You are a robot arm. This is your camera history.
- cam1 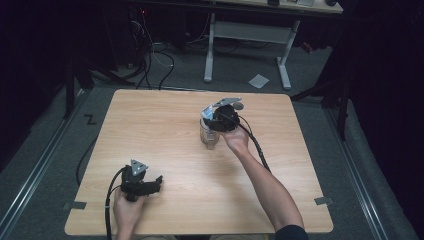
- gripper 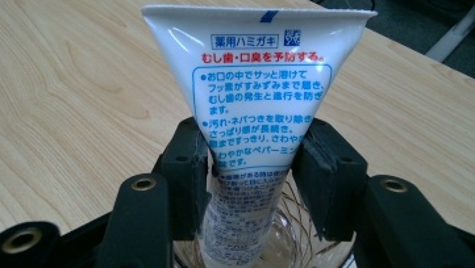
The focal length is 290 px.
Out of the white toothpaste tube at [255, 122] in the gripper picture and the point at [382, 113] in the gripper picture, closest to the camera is the white toothpaste tube at [255, 122] in the gripper picture.
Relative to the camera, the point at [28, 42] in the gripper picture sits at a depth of 11.3 in.
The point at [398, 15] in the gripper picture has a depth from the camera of 53.2 in.
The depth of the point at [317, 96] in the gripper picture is 3.4 in.
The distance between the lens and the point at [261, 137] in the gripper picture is 3.5 in.
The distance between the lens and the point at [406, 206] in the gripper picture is 2.6 in.
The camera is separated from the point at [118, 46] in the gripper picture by 11.3 in.
